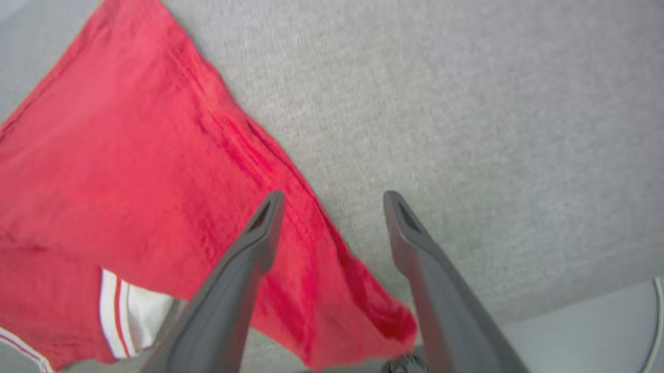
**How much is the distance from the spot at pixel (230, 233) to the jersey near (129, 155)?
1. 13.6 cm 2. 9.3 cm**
2.

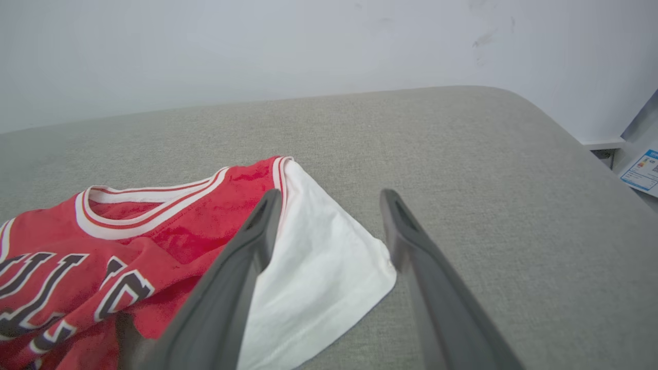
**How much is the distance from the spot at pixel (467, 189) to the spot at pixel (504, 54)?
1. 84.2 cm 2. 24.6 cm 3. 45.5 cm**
3.

